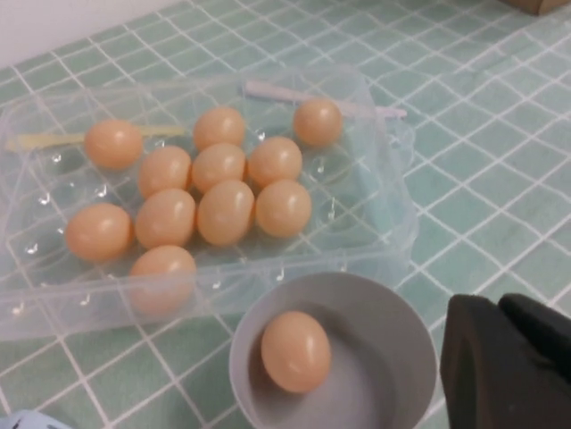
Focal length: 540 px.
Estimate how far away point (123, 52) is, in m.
0.653
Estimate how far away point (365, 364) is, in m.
0.351
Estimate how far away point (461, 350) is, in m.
0.102
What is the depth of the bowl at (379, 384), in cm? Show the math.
Physical size: about 11.8 cm
Opposite edges: (230, 350), (434, 350)
Size in the image = 434 - 230 = 204 px
Depth = focal length * physical size / size in the image = 540 * 11.8 / 204 = 31.2 cm
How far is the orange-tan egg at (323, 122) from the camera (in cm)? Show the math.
Physical size: about 4.4 cm
Opposite edges: (293, 122), (343, 122)
Size in the image = 343 - 293 = 50 px
Depth = focal length * physical size / size in the image = 540 * 4.4 / 50 = 47.5 cm
